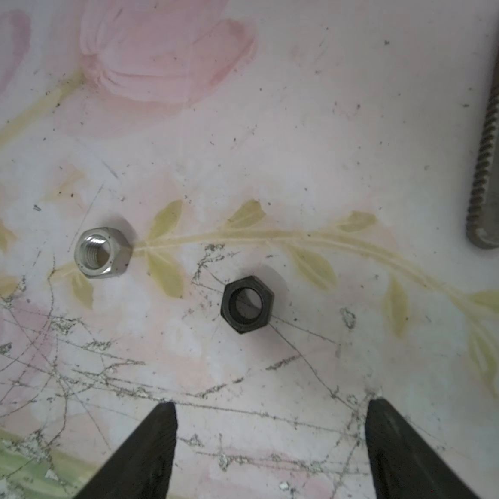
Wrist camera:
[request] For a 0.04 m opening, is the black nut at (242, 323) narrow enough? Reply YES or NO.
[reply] YES
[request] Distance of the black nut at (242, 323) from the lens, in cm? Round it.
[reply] 13 cm
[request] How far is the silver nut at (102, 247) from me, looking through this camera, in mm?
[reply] 157 mm
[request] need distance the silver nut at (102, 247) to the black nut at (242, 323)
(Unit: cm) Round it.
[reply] 9 cm
